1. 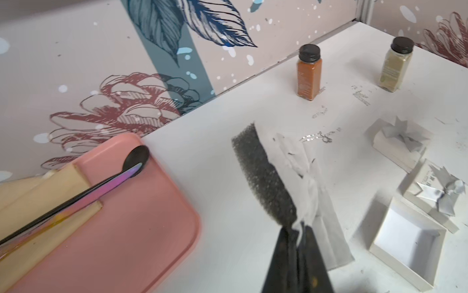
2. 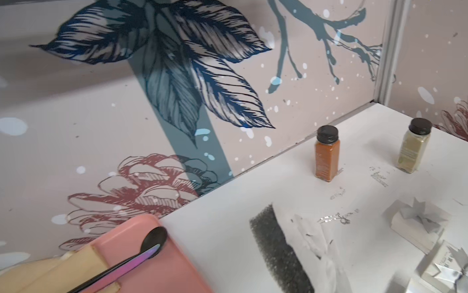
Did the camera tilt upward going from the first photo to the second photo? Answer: yes
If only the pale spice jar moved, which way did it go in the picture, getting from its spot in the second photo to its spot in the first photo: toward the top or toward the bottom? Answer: toward the top
